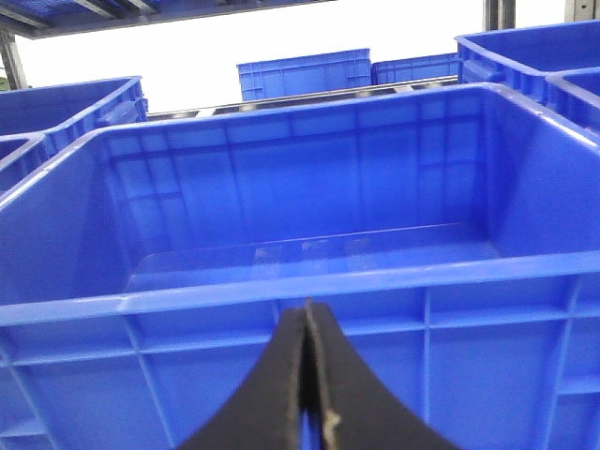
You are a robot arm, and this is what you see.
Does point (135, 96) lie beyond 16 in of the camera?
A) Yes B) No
A

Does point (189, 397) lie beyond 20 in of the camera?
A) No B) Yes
A

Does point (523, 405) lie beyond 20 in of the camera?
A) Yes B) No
B

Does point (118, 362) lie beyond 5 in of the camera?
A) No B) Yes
B

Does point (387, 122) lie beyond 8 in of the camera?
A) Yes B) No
A

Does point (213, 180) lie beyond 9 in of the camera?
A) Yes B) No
A

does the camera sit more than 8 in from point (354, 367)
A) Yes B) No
B

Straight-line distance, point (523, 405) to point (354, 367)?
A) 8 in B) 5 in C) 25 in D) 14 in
A

